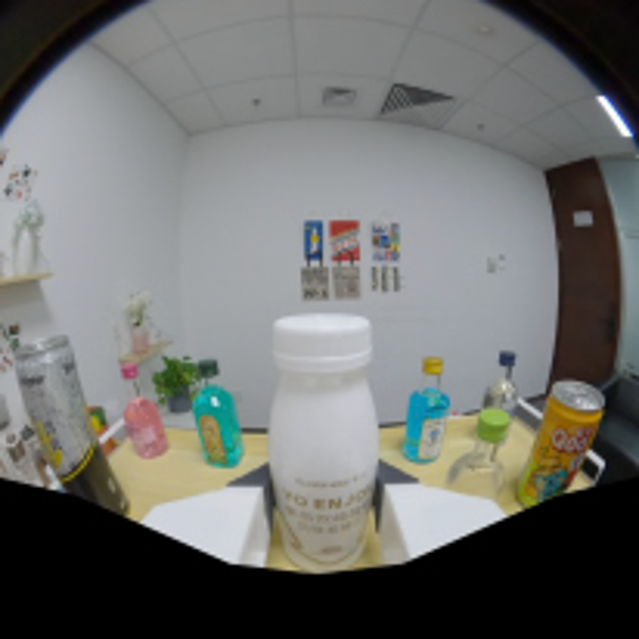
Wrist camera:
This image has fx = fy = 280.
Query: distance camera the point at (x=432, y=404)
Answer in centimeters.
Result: 20.8 centimeters
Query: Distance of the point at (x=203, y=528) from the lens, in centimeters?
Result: 5.7 centimeters
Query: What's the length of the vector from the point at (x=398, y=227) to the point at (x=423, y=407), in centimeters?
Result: 187.8 centimeters
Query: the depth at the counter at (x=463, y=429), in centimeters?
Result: 26.2 centimeters
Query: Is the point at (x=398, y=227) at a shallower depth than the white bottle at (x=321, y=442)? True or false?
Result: false
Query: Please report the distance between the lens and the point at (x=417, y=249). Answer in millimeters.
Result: 1885 millimeters
